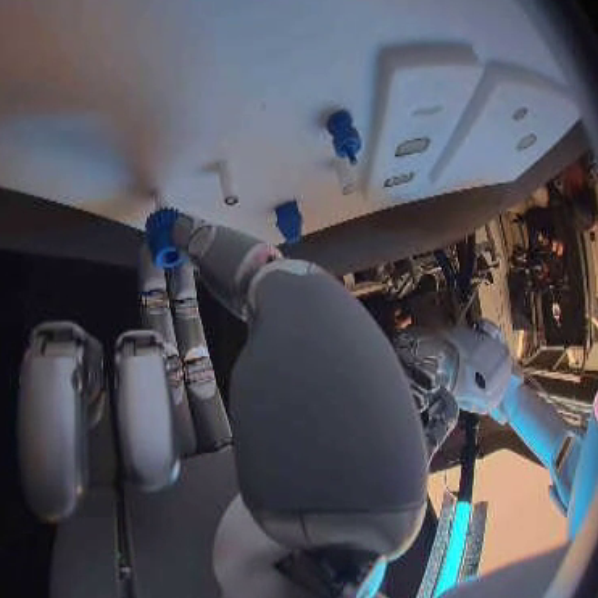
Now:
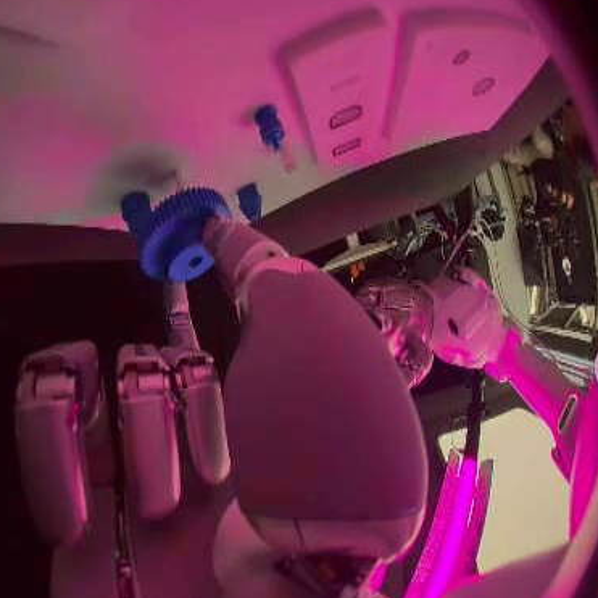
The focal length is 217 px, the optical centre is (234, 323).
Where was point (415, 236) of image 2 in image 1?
[410, 278]
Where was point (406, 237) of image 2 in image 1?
[402, 279]
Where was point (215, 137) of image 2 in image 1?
[281, 134]
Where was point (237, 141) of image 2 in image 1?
[302, 146]
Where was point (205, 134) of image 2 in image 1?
[273, 126]
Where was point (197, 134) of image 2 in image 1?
[264, 123]
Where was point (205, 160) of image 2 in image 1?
[260, 161]
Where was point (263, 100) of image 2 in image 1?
[347, 105]
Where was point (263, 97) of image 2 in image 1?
[348, 101]
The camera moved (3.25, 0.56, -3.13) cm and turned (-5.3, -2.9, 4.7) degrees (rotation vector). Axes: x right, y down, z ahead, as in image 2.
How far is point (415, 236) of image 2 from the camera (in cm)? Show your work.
In image 1: (410, 278)
Lens distortion: too large to triangulate
Depth by eye ≈ 91.5 cm
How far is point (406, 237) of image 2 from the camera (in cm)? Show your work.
In image 1: (402, 279)
Lens distortion: too large to triangulate
Depth by eye ≈ 98.9 cm
